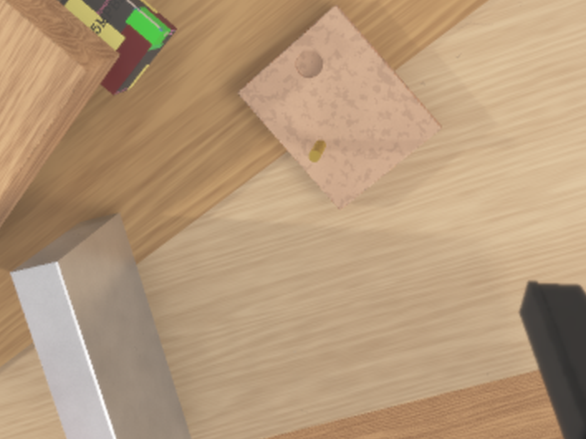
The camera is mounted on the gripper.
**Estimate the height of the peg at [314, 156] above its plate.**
About 2.7 cm.

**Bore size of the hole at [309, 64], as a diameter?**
About 1.3 cm.

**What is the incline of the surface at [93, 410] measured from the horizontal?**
About 1 deg.

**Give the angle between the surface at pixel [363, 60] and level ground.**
About 0 deg.

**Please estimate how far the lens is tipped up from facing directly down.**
About 18 deg.

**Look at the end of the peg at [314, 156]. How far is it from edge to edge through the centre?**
About 0.6 cm.

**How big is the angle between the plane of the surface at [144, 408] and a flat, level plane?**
About 90 deg.

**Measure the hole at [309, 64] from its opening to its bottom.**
About 0.4 cm.

